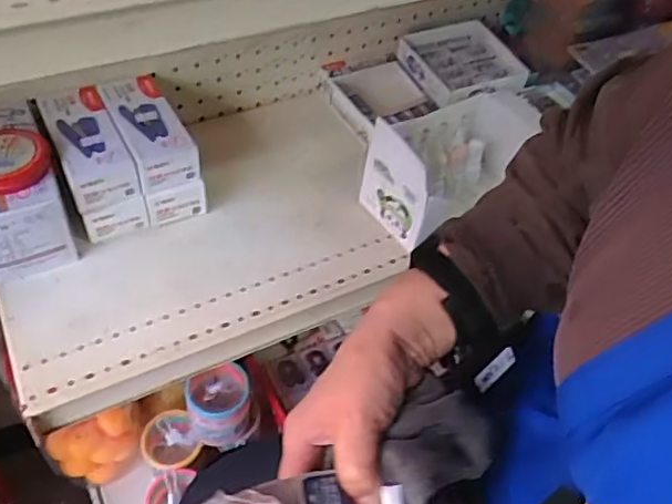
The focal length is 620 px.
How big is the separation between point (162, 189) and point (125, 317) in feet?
0.423

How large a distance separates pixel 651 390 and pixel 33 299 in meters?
0.506

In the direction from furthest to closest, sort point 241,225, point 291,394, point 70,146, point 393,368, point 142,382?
point 291,394 > point 241,225 > point 70,146 > point 142,382 > point 393,368

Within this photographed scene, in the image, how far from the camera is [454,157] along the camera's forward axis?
2.078 ft

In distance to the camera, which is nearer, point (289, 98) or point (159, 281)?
point (159, 281)

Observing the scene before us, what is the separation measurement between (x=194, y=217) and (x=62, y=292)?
0.479 feet

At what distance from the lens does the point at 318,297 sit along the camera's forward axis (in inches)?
23.05

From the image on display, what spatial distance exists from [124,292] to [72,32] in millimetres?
338

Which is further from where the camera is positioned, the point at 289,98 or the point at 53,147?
the point at 289,98

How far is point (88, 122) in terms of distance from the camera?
1.998 ft

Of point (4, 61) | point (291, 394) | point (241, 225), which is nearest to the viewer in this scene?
point (4, 61)

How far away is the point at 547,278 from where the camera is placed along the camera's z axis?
0.403 metres

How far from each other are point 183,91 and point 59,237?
0.787ft

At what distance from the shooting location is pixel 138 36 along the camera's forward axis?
30.4cm

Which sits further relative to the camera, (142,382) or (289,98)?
(289,98)

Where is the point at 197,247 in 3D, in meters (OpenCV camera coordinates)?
(-0.143, -0.005, 0.633)

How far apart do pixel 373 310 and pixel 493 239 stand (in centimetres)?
8.9

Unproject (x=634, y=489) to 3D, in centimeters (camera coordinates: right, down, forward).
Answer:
(10.7, 8.5, 22.6)

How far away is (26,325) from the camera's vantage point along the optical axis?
0.538m

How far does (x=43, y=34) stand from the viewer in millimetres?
285

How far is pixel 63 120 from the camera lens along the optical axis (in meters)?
0.618

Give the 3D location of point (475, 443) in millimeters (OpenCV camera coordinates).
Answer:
(79, 108, 355)

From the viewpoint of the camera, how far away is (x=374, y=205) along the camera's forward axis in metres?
0.642
